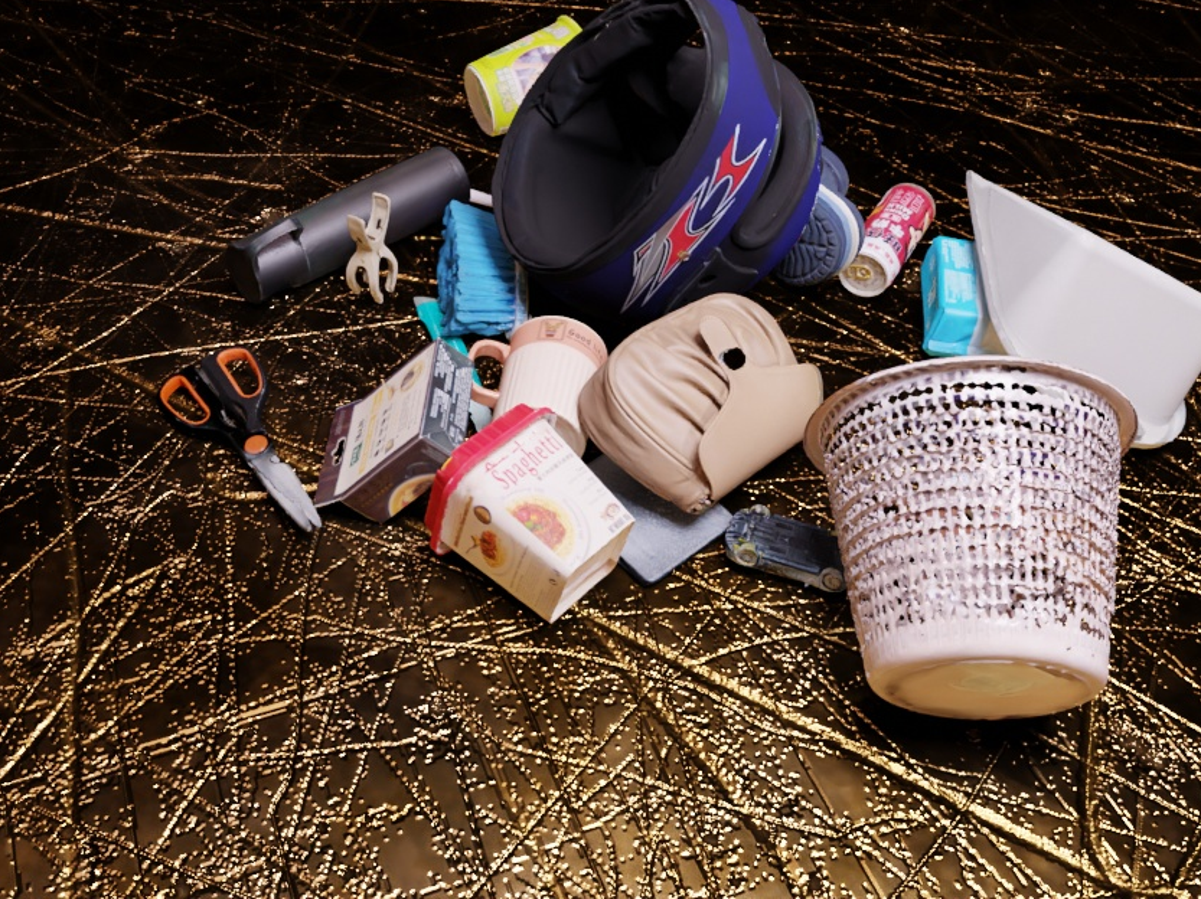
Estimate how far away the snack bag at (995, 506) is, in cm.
104.9
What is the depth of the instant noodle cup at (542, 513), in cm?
97.8
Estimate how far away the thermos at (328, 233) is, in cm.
125.0
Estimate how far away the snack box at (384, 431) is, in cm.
104.1
